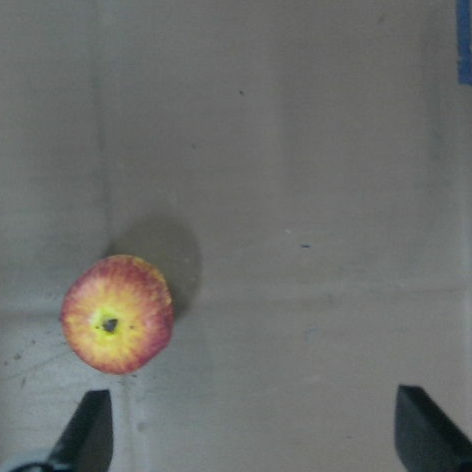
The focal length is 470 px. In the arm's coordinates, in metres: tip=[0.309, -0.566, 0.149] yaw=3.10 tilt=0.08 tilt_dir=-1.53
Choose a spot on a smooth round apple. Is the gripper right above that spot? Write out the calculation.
Smooth round apple: at (117, 316)
Going straight down, the gripper lands at: (237, 311)
Gap right in the image ≈ -0.069 m
Gap up in the image ≈ 0.010 m
Image right, in the arm's axes = (cos(yaw), sin(yaw)) = (cos(3.10), sin(3.10)) = (-0.999, 0.042)
Image up, in the arm's axes = (-sin(yaw), cos(yaw)) = (-0.042, -0.999)
Move = gap right × image right + gap up × image up = -0.069 × (-0.999, 0.042) + 0.010 × (-0.042, -0.999) = (0.069, -0.013) m
New position = tip + move = (0.309, -0.566) + (0.069, -0.013) = (0.378, -0.579) m
Distance to move = √(0.069² + (-0.013)²) = 0.070 m
Lined up (within 0.02 m)? 0.070 ≥ 0.02, so no
